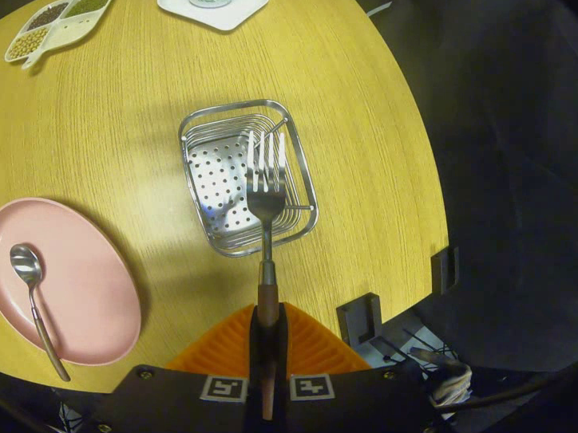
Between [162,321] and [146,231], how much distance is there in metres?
0.111

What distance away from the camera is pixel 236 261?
0.258 metres

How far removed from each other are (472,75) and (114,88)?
2.232 ft

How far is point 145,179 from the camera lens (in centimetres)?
22.7

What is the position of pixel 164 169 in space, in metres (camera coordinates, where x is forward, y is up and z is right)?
(0.233, 0.053, -0.123)

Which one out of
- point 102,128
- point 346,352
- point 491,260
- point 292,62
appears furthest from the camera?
point 491,260

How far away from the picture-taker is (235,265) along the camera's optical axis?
0.847 feet

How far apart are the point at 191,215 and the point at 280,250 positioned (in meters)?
0.101

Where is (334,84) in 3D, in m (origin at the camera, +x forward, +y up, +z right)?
(0.297, 0.195, 0.062)

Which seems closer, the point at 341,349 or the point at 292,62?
the point at 341,349

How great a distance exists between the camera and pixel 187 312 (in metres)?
0.241

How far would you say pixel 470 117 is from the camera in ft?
1.538

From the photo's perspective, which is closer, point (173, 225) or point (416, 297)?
point (173, 225)

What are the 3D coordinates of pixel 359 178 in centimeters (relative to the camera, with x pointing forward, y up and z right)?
(30.8, 5.3, 8.7)

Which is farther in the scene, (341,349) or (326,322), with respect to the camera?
(326,322)

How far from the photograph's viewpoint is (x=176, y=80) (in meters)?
0.232

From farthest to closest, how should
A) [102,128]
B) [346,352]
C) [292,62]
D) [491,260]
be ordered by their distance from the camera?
[491,260]
[292,62]
[102,128]
[346,352]

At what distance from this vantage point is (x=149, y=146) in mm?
227

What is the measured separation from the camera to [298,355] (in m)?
0.093

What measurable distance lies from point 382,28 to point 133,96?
713 millimetres

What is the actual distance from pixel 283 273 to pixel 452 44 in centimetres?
67.9

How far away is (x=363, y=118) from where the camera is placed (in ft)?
1.021

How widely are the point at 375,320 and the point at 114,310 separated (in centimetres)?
30.8
